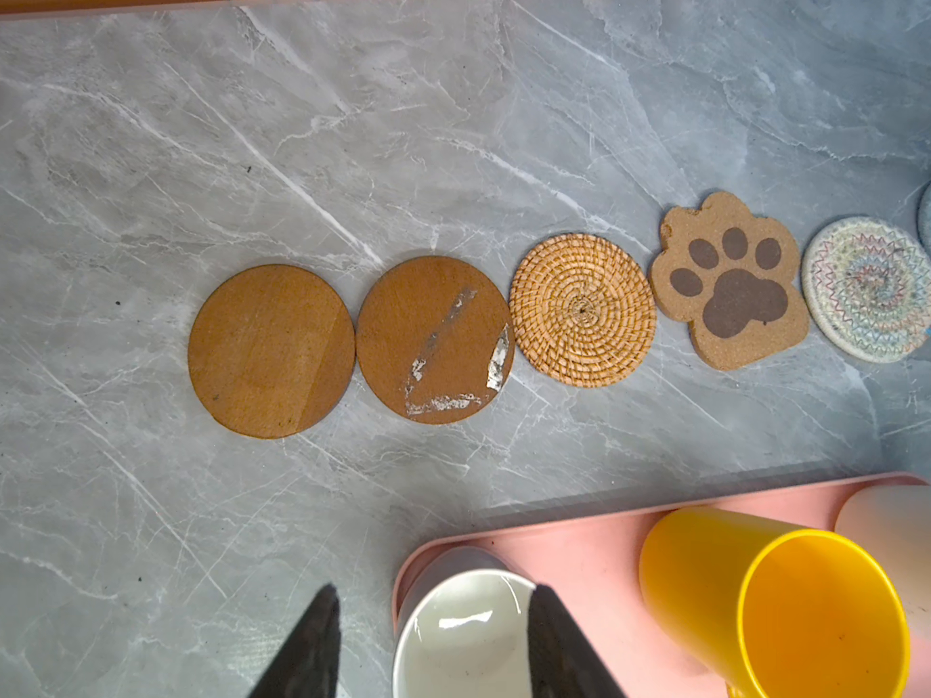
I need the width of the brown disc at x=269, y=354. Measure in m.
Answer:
roughly 0.108 metres
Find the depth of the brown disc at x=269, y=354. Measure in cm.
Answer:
Close to 30.2 centimetres.
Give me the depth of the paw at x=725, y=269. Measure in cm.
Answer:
Its depth is about 33.6 centimetres.
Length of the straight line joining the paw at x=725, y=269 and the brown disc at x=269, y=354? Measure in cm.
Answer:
Somewhere around 33.1 centimetres.
